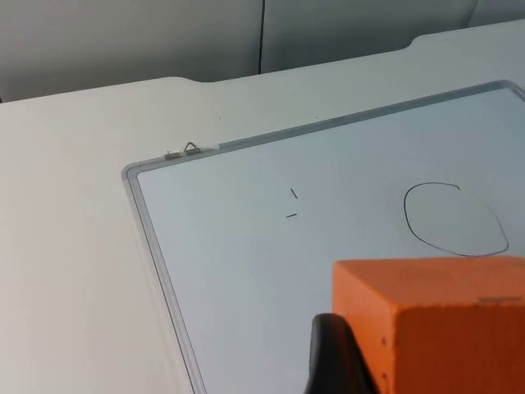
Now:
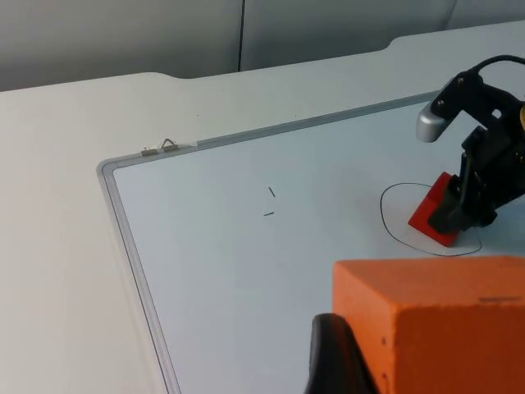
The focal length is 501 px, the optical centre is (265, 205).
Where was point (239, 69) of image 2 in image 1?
[259, 71]
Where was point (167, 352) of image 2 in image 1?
[193, 354]
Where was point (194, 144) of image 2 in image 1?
[216, 147]
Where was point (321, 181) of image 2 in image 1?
[344, 182]
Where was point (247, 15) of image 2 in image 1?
[267, 17]
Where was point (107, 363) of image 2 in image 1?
[134, 364]
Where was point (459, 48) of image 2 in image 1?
[482, 46]
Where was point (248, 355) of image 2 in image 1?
[274, 357]
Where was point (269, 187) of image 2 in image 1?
[291, 188]
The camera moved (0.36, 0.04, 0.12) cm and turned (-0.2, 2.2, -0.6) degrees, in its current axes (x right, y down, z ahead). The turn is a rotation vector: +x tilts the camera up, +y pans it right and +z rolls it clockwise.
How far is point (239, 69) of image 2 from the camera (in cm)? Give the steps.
Same point in image 1: (259, 71)
Lens distortion: small
Corrected for the turn = (259, 71) rotated by (0.2, -2.2, 0.6) degrees = (241, 69)
Shift in x = 241 - 239 = 2 px, too small to triangulate
Depth by eye ≈ 83.8 cm
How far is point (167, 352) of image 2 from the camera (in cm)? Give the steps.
Same point in image 1: (193, 354)
Lens distortion: small
Corrected for the turn = (193, 354) rotated by (0.2, -2.2, 0.6) degrees = (172, 352)
Shift in x = 172 - 167 = 5 px, too small to triangulate
Depth by eye ≈ 45.6 cm
